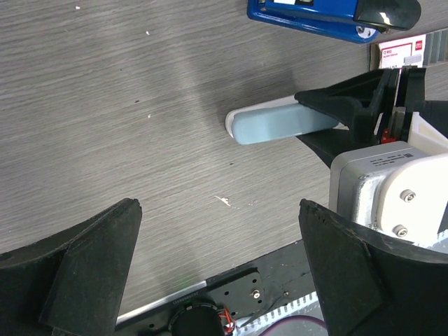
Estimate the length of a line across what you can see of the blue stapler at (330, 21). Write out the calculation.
Real size ≈ 13.9 cm
Endpoints: (261, 21), (417, 21)
Size in the image = 417 - 261 = 156 px
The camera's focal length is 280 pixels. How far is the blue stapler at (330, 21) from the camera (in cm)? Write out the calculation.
Depth = focal length × real size / size in the image = 280 × 13.9 / 156 = 24.9 cm
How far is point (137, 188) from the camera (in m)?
0.283
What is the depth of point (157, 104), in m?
0.262
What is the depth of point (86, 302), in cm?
9.0
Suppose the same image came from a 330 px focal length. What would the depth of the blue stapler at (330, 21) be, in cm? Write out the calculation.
Depth = focal length × real size / size in the image = 330 × 13.9 / 156 = 29.4 cm
